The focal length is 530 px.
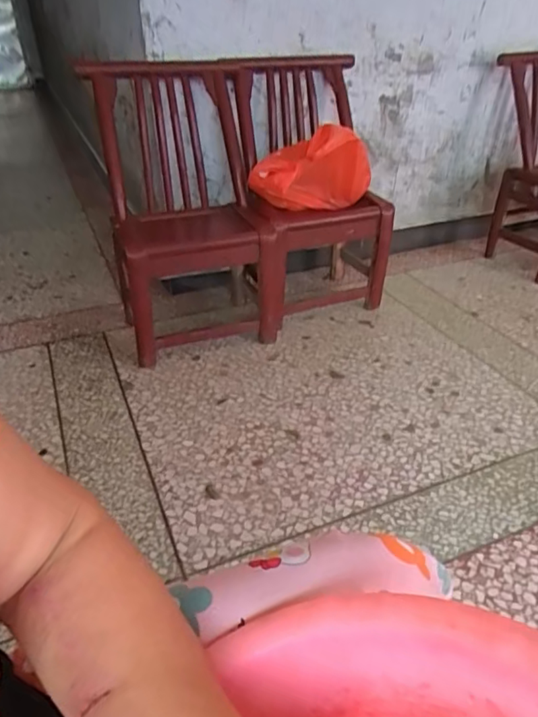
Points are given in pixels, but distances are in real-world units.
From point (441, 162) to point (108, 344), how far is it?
1.514m

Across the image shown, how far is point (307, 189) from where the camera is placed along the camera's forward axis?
1.469 meters

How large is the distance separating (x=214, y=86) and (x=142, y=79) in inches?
7.00

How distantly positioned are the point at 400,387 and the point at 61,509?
1.105 meters

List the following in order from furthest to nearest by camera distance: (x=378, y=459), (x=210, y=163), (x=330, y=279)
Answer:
(x=330, y=279) > (x=210, y=163) > (x=378, y=459)

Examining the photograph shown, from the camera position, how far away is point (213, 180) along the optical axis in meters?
1.619

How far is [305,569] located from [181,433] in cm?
84.1

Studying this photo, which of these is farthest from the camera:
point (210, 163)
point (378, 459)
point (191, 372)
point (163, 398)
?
point (210, 163)

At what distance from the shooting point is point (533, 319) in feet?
5.652

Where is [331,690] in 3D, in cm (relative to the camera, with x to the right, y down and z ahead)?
(4.1, 21.7, 34.5)

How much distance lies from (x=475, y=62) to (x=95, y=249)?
1.787 m

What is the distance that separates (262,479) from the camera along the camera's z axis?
1067 mm

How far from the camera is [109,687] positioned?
0.294 meters

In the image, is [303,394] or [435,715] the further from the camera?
[303,394]

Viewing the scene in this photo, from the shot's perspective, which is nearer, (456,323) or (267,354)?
(267,354)

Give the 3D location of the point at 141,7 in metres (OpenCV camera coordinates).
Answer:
(-0.305, -0.839, 1.264)

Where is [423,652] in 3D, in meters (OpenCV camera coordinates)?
(0.089, 0.170, 0.306)

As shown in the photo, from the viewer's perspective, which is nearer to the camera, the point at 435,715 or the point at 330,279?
the point at 435,715

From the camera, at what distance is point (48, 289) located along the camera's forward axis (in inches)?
70.50

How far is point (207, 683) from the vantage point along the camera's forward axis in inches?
11.97

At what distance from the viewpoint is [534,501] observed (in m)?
1.025

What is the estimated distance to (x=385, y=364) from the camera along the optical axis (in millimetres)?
1413

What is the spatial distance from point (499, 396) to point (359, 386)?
1.145 ft
